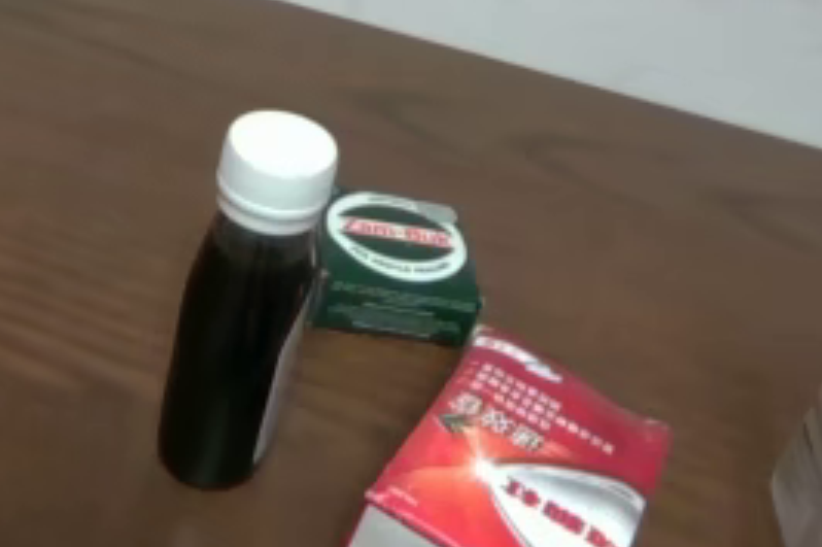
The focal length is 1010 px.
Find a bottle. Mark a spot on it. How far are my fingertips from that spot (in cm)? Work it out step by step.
Where the fingertips would meet: at (326, 530), depth ≈ 9.5 cm
Bottle: at (242, 316), depth ≈ 26.7 cm
Ahead = object depth - fingertip depth = 26.7 - 9.5 = 17.2 cm
Right of the fingertips ≈ -2.4 cm
Down from the fingertips ≈ 0.4 cm
Total distance = sqrt(ahead^2 + right^2 + down^2) = sqrt(17.2^2 + (-2.4)^2 + 0.4^2) = 17.4 cm
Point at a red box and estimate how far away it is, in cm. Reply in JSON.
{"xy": [495, 530], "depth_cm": 26.8}
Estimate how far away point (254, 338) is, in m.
0.27
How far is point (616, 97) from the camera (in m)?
0.62
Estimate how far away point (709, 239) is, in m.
0.50
